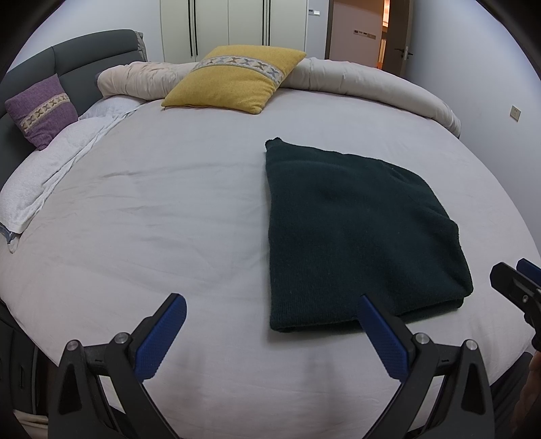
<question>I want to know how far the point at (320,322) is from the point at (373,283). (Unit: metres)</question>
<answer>Roughly 0.064 metres.</answer>
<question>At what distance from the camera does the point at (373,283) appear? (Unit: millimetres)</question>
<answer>Roughly 173 millimetres.</answer>
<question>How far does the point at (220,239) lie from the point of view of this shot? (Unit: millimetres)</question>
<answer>Roughly 243 millimetres.</answer>
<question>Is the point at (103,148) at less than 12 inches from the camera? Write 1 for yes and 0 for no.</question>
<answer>0</answer>
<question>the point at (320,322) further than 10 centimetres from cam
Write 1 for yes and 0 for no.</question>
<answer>1</answer>
